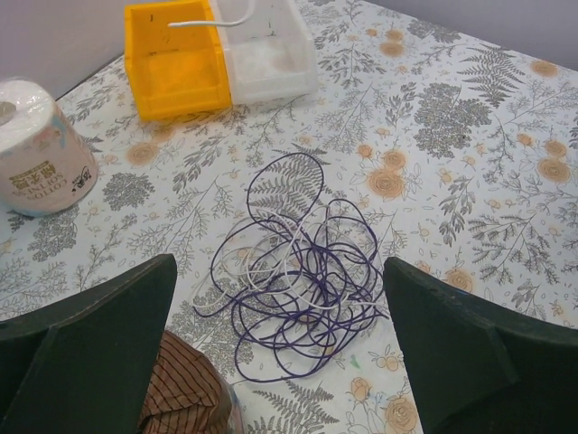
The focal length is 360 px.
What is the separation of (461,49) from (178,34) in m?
0.461

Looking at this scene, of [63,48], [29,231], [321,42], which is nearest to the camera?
[29,231]

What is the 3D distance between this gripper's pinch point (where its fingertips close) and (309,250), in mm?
239

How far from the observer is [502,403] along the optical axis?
0.229 feet

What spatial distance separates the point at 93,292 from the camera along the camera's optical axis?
0.100 meters

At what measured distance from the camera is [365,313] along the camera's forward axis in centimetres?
35.3

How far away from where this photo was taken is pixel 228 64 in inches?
17.86

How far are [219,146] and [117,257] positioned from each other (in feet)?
0.617

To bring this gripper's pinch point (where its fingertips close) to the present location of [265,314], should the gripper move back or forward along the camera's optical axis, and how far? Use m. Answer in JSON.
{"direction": "forward", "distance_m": 0.201}

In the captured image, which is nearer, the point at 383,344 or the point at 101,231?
the point at 383,344

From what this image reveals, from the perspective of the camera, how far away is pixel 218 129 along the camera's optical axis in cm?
48.4

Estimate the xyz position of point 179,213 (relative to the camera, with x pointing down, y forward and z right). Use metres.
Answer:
(-0.008, 0.414, -0.120)

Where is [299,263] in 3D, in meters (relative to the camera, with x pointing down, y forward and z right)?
(0.046, 0.381, 0.019)

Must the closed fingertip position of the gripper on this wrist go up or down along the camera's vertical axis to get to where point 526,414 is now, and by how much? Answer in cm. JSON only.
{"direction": "down", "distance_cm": 1.8}

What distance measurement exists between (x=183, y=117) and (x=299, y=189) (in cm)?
20.1

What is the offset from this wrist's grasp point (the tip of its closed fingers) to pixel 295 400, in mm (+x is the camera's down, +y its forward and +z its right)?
(142, 163, 14)

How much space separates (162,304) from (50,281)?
31.1 centimetres

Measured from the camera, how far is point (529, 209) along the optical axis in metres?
0.417

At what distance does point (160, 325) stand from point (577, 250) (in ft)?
1.489

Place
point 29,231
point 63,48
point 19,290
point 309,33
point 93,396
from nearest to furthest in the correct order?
point 93,396
point 19,290
point 29,231
point 309,33
point 63,48

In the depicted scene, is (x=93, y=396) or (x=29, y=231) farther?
(x=29, y=231)

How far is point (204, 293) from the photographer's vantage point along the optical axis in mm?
363

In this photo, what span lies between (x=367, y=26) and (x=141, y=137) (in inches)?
16.95

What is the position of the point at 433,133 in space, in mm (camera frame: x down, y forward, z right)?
(-118, 481, 208)

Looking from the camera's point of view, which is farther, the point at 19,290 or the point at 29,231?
the point at 29,231

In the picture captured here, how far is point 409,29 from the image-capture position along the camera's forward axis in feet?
2.000

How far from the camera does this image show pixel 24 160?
34.4 cm
